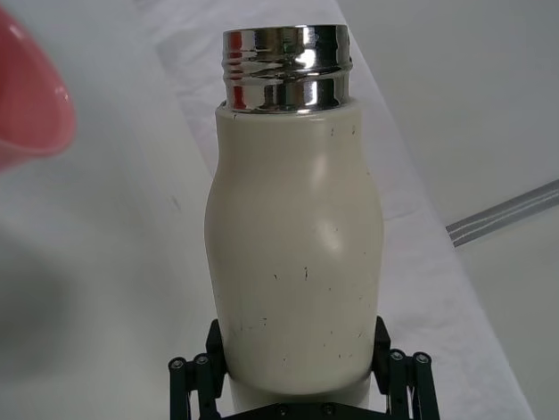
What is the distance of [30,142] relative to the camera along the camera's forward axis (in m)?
0.138

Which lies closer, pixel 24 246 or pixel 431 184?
pixel 24 246

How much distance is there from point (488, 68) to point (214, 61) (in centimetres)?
56.5

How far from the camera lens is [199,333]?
0.329m

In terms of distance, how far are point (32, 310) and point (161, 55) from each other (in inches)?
22.63

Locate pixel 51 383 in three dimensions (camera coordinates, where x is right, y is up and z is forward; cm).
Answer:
(-11.6, -8.8, 17.7)

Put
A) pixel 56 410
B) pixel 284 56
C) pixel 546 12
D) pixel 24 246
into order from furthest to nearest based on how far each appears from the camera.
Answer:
pixel 546 12 → pixel 24 246 → pixel 56 410 → pixel 284 56

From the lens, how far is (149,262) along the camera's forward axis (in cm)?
30.6

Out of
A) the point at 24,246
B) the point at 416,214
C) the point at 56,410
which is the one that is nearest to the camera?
the point at 56,410

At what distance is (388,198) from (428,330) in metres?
0.232

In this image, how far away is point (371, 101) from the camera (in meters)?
0.584

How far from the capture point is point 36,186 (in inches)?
8.89

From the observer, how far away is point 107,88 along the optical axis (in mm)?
379

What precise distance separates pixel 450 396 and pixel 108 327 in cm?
58.5

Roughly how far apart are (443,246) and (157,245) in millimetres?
456

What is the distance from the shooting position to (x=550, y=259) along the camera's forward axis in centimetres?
73.1

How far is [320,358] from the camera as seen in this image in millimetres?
137

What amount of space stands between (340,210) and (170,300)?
23.7cm

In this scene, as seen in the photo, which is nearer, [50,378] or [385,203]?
[50,378]

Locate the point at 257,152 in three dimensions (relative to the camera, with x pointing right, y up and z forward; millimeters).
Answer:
(-7, 18, 112)

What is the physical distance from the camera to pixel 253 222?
0.384 ft

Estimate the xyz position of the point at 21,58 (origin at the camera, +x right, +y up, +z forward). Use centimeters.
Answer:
(-10.4, 6.1, 14.2)

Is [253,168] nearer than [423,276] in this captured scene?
Yes
